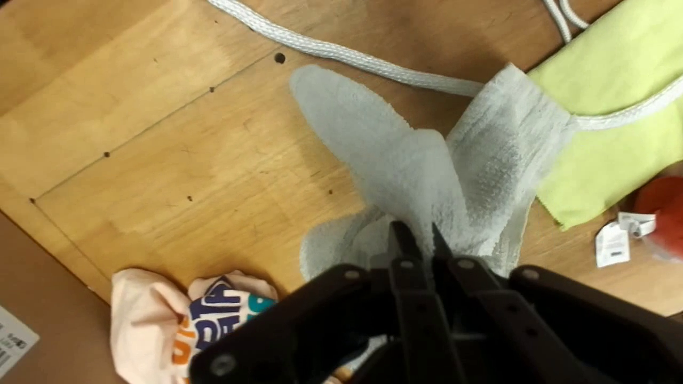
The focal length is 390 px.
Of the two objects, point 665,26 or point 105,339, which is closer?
point 665,26

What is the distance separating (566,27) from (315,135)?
235 millimetres

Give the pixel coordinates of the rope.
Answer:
[373,64]

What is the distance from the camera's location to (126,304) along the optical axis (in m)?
0.41

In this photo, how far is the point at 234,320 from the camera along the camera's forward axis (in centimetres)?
37.2

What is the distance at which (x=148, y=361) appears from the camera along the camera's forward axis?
0.40m

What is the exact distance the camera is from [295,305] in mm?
105

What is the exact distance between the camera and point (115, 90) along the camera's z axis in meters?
0.36

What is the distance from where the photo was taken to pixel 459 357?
0.09m

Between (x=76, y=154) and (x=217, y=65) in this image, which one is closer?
(x=217, y=65)

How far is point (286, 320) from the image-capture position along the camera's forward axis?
0.10 meters

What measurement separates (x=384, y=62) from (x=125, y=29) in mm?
228

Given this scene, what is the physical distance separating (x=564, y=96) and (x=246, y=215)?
0.32 metres

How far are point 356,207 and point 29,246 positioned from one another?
349 millimetres

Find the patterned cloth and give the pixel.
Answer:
(160,314)

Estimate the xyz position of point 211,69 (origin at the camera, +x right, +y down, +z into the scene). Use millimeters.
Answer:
(-118, -113, 352)

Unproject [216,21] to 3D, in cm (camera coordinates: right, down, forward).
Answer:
(-10.9, -15.0, 33.7)

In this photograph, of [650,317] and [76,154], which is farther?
[76,154]

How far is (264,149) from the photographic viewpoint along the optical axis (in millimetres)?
380
